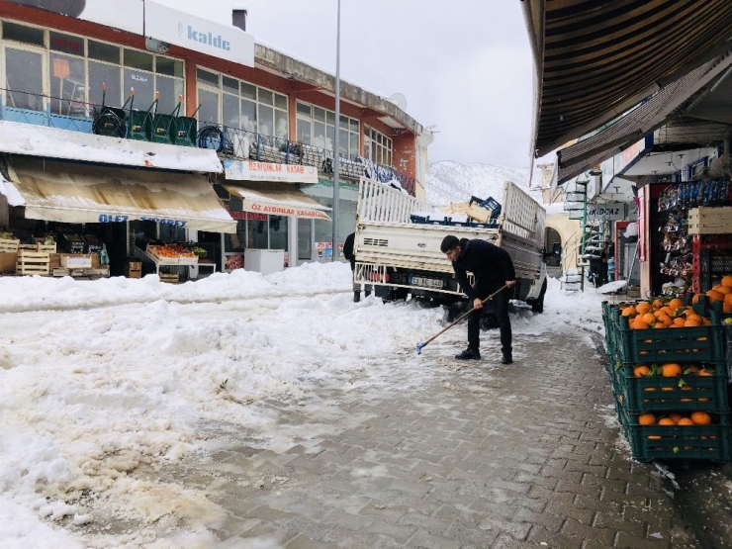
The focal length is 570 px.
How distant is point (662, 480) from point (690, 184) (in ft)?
20.4

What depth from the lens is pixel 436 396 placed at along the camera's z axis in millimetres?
5664

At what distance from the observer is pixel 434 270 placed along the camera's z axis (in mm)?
10250

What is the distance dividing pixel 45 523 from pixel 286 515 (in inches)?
47.8

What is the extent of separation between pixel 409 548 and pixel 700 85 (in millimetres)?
5382

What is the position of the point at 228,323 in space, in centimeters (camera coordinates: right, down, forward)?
(-168, 61, 695)

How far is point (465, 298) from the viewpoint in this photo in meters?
10.2

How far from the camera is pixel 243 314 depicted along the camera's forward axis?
11477 mm

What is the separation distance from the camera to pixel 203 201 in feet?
61.6

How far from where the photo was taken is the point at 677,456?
3.78 m

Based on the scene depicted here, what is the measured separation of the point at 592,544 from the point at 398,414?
7.66 feet

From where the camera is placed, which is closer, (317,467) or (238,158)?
(317,467)

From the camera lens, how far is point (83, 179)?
16.7m

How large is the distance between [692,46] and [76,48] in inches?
700

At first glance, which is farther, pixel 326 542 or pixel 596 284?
pixel 596 284

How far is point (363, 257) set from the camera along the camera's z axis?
1109cm

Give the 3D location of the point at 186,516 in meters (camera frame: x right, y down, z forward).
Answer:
(-0.97, 1.32, 3.08)

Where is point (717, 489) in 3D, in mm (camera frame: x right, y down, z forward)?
(2187, 1335, 3531)

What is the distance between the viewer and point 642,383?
3818 mm

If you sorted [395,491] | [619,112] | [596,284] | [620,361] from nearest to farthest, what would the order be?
[395,491]
[620,361]
[619,112]
[596,284]

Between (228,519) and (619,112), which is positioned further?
(619,112)

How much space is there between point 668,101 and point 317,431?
5.84 meters

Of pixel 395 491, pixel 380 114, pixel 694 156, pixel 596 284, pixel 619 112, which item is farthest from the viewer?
pixel 380 114
